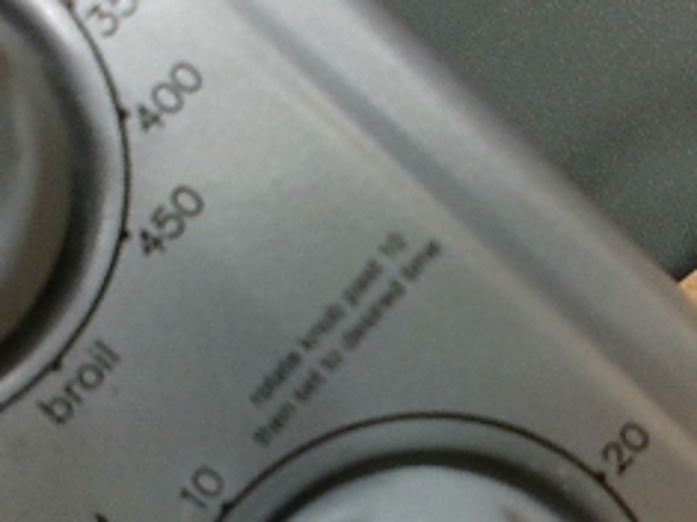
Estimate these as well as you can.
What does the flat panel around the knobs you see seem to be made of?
Silver-grey metal
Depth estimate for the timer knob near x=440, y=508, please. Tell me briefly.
70 millimeters or so.
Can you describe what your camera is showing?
It is a tilted, slightly blurry close-up of a silver appliance control panel, with parts of two knobs, printed temperature and time markings, and a dark grey surface in the upper right.
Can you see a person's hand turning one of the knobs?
No, there is no hand in view.
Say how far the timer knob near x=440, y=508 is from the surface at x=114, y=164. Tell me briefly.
approx 37 millimeters
